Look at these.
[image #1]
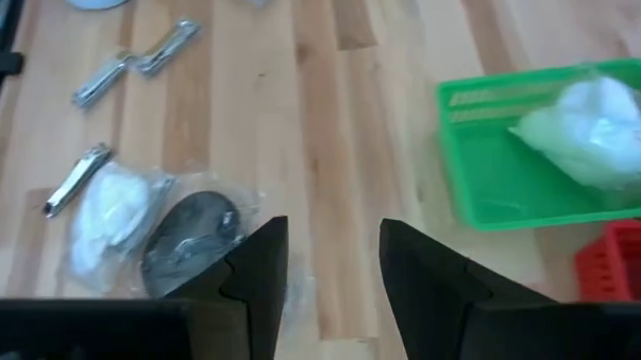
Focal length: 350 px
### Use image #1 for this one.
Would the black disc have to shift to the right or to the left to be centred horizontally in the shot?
right

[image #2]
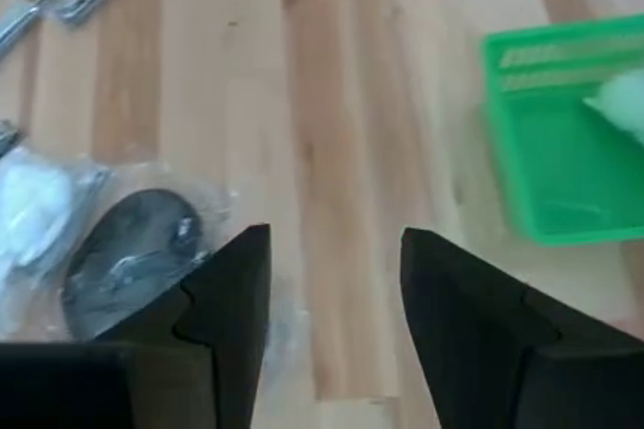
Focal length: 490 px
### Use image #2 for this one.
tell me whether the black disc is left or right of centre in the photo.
left

